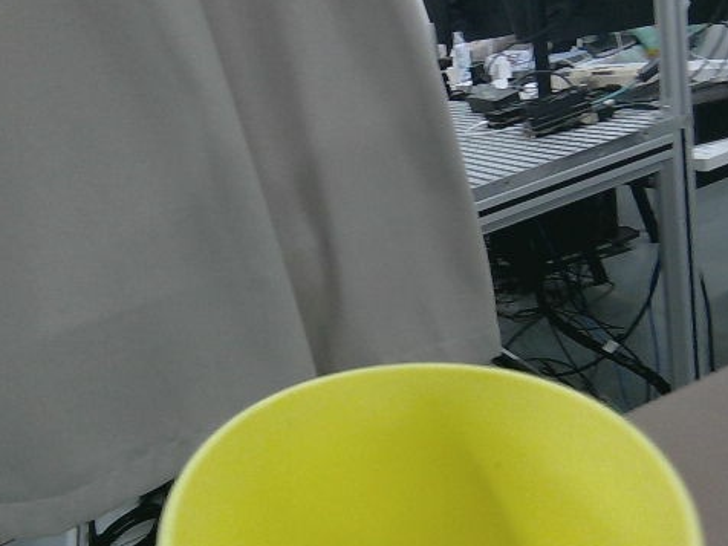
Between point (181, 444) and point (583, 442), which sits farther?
point (181, 444)

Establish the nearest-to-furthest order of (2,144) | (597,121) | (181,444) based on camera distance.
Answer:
(2,144) < (181,444) < (597,121)

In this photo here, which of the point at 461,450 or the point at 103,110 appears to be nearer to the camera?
the point at 461,450

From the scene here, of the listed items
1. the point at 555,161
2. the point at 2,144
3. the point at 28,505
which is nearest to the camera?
the point at 2,144

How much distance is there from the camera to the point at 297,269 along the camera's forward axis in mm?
909

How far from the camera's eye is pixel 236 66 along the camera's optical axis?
830 millimetres

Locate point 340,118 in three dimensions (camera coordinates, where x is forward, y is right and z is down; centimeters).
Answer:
(86.0, -2.8, -18.6)

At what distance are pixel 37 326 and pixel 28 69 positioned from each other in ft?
0.931

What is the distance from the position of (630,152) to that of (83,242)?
762 mm

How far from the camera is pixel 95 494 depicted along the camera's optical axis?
0.879 metres

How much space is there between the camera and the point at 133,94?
0.785m

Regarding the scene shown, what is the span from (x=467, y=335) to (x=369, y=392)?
0.827m

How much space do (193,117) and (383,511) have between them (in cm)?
69.8

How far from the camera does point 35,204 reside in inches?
31.18

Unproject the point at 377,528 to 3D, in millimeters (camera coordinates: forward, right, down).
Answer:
(154, 3, 56)

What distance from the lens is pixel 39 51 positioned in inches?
29.83

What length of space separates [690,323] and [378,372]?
3.734 ft

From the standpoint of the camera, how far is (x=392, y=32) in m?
0.843

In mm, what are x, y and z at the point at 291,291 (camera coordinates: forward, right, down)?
(852, -87, 22)

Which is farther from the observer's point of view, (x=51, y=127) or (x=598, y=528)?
(x=51, y=127)

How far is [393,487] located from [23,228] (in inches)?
29.55

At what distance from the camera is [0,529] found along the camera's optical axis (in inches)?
33.27

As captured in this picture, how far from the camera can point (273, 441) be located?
13.9cm
